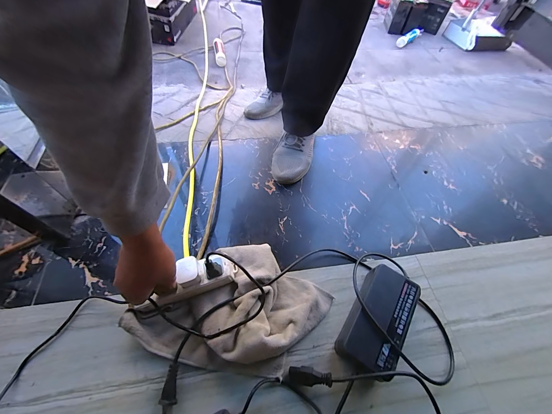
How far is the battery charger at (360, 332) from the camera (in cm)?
42.1
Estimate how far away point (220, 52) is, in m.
1.168
